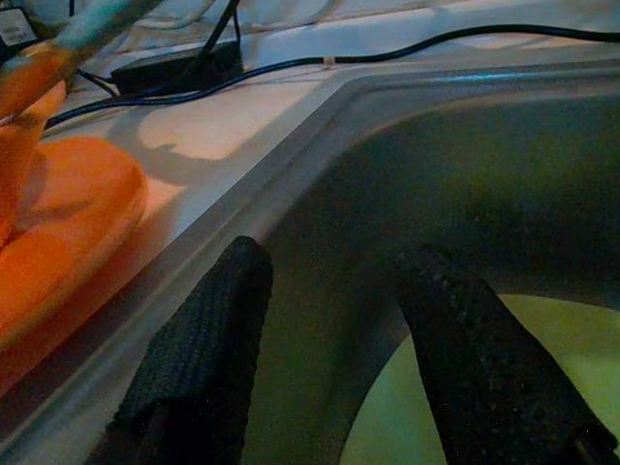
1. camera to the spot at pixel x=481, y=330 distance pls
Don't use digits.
Six centimetres.
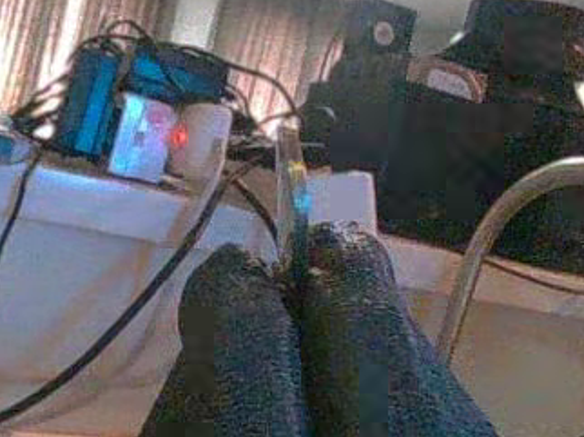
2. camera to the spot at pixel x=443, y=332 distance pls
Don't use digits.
Sixty centimetres.
